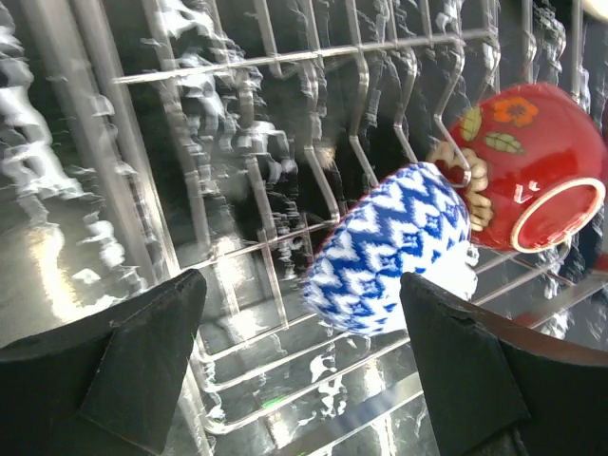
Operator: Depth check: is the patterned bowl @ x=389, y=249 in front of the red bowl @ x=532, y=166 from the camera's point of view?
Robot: Yes
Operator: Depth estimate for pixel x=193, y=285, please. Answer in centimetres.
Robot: About 13.9 centimetres from the camera.
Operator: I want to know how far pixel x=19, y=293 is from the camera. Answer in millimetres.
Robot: 209 millimetres, roughly.
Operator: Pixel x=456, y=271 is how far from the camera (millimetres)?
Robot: 194 millimetres.
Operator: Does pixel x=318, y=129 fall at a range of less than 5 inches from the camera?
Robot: No
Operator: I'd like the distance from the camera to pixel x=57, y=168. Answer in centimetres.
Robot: Its depth is about 20.6 centimetres.
